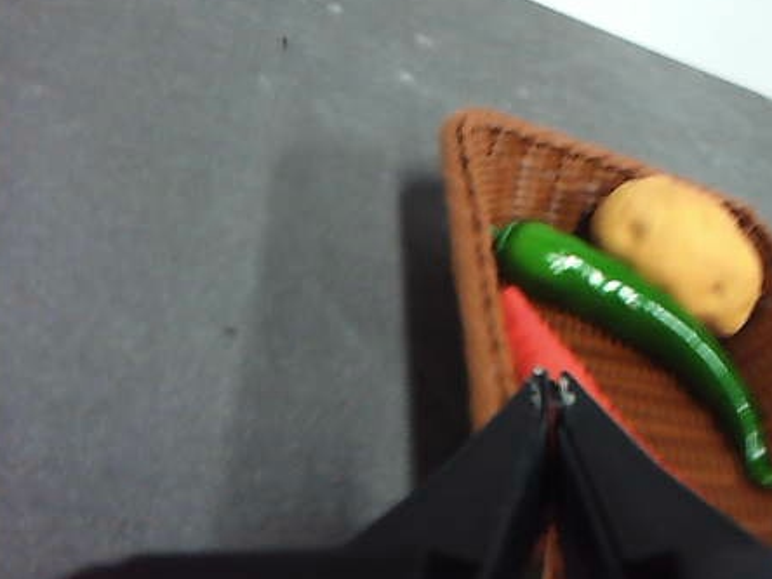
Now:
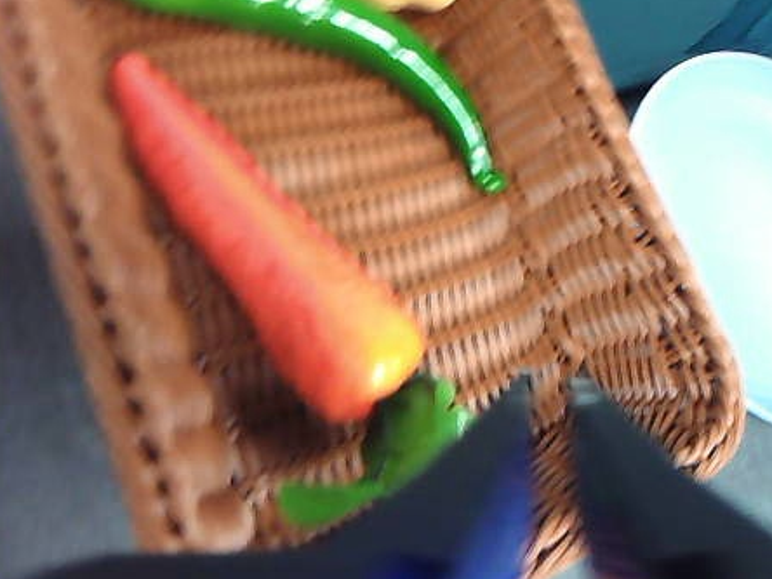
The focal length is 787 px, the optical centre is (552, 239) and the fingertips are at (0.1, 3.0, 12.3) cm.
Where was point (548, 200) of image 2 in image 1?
out of view
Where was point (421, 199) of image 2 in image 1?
[701, 472]
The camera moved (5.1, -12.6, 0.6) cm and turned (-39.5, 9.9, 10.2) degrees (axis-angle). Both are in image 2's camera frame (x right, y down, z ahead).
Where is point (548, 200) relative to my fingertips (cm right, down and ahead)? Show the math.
Same point in image 1: out of view, so can't triangulate
Depth ≈ 31.3 cm
Right of the camera = (x − centre x) × depth / focal length = (548 − 552) × 31.3 / 787 = -0.2 cm
Down from the camera = (y − centre y) × depth / focal length = (200 − 239) × 31.3 / 787 = -1.6 cm
Offset = (right, down, depth) − fingertips = (-0.2, -1.6, 31.3) − (0.1, 3.0, 12.3) = (-0.3, -4.6, 19.0) cm
Would closing now pinch that exact spot? no
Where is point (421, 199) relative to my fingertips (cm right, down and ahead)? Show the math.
Same point in image 1: (701, 472)
Lens distortion: small
Corrected for the turn = (701, 472) rotated by (39.5, -9.9, -10.2) degrees = (551, -112)
Parallax in y = -112 − 199 = -311 px
Pixels from centre = -112 − 239 = -351 px
Depth = (focal length × move down − pixels from centre × move ahead) / parallax = (787 × (-12.6) − (-351) × 0.6) / (-311) = (-9916.2 − (-210.6)) / (-311) = -9705.6 / (-311) = 31.2 cm
Right of the camera = (x − centre x) × depth / focal length = (421 − 552) × 31.2 / 787 = -5.2 cm
Down from the camera = (y − centre y) × depth / focal length = (199 − 239) × 31.2 / 787 = -1.6 cm
Offset = (right, down, depth) − fingertips = (-5.2, -1.6, 31.2) − (0.1, 3.0, 12.3) = (-5.3, -4.6, 18.9) cm
Would closing now pinch that exact spot? no
